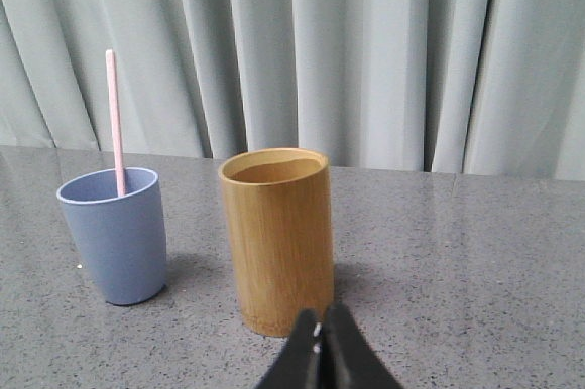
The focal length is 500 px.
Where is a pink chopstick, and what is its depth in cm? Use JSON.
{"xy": [111, 61], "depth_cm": 44.2}
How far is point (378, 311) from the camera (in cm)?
40.8
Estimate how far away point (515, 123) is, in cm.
64.4
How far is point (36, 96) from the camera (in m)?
0.840
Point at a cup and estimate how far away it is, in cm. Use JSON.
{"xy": [274, 187], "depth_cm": 33.1}
